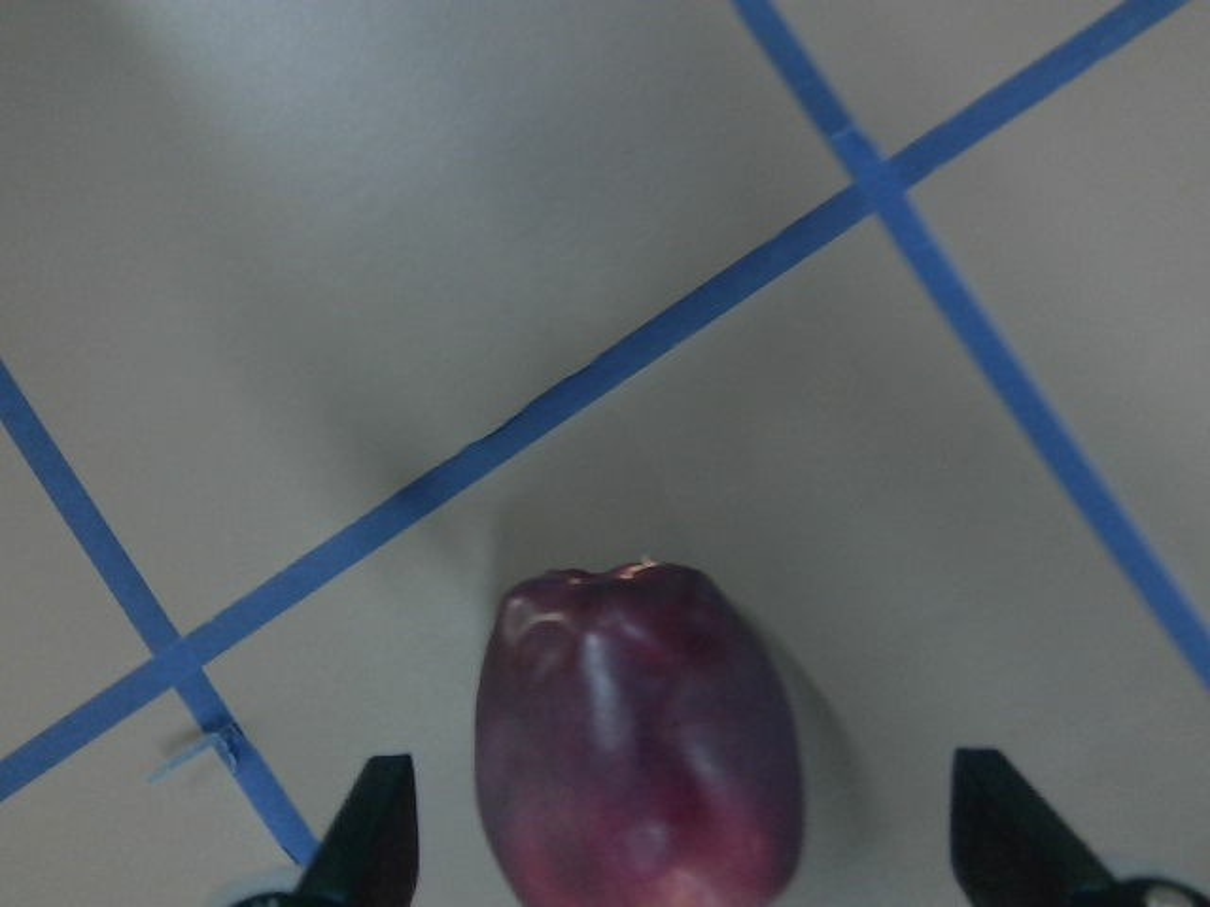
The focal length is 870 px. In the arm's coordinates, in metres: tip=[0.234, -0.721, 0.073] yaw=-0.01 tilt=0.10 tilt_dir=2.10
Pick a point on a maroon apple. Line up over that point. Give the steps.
Maroon apple: pixel (639, 779)
Spot straight below the gripper: (673, 703)
Gap right in the picture: about -0.008 m
Gap up in the picture: about -0.017 m
Picture right, in the arm's axes = (cos(yaw), sin(yaw)) = (cos(-0.01), sin(-0.01)) = (1.000, -0.010)
Picture up, in the arm's axes = (-sin(yaw), cos(yaw)) = (0.010, 1.000)
Move = gap right * picture right + gap up * picture up = -0.008 * (1.000, -0.010) + (-0.017) * (0.010, 1.000) = (-0.008, -0.017) m
New position = tip + move = (0.234, -0.721) + (-0.008, -0.017) = (0.226, -0.738) m
Distance to move = sqrt((-0.008)^2 + (-0.017)^2) = 0.019 m
Lined up already (within 0.02 m)? 0.019 < 0.02, so yes
